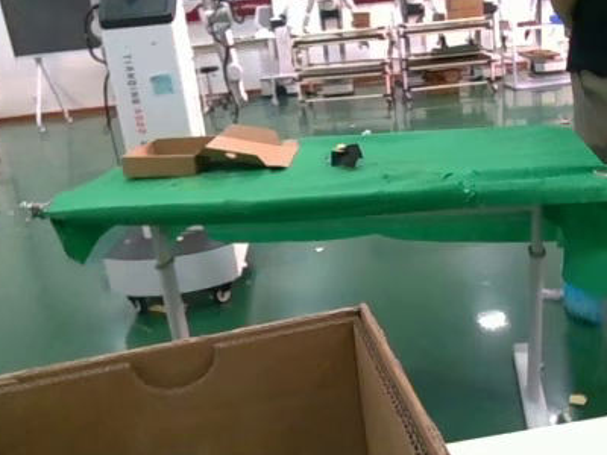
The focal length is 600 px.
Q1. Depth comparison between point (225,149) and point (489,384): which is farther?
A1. Point (489,384).

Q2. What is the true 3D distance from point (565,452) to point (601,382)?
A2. About 1.34 m.

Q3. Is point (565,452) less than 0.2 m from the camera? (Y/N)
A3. N.

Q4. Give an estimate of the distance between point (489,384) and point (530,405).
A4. About 0.16 m.

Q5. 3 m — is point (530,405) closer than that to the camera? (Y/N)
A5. Y.

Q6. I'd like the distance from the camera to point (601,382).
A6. About 1.59 m.

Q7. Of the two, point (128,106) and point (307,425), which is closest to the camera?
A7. Point (307,425).

